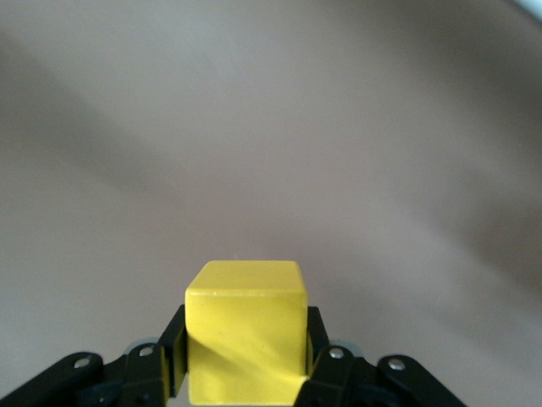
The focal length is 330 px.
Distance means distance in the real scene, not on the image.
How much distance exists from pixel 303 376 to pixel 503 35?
472mm

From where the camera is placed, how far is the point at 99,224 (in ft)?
1.503

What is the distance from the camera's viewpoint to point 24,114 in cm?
43.7

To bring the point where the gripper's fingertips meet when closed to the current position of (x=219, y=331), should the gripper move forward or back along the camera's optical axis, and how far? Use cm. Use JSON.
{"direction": "back", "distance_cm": 2.8}

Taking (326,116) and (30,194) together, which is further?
(30,194)

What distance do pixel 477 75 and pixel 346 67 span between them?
165 mm

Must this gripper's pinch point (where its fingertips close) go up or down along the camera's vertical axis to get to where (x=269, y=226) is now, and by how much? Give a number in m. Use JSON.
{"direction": "up", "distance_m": 0.030}

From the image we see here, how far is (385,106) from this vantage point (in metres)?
0.420

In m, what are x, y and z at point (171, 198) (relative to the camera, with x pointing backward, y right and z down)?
(-0.449, -0.139, -0.008)

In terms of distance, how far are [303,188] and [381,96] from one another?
0.154 metres

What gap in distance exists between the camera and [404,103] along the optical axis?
41.8 centimetres

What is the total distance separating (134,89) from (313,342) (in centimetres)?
41.5

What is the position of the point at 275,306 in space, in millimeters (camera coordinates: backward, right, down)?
(-135, 1, 42)

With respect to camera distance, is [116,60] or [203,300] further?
[116,60]

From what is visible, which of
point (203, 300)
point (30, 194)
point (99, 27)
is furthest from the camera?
point (30, 194)

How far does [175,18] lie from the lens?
41.2 centimetres

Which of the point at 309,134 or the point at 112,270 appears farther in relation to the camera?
the point at 112,270

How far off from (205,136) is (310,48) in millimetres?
175

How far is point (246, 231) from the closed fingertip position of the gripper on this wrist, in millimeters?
291

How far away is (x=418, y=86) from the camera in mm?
415

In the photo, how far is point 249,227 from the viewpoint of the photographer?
17.77 inches

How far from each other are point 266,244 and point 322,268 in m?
0.085

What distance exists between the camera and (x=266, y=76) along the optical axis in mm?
419

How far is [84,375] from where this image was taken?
0.339 feet

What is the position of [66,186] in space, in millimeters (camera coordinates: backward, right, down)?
(-451, -287, -25)

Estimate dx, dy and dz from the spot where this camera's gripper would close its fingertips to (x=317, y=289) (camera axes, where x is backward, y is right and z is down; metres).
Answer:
(-0.299, 0.073, 0.060)

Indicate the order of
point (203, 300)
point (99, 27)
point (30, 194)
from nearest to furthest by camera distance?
point (203, 300)
point (99, 27)
point (30, 194)
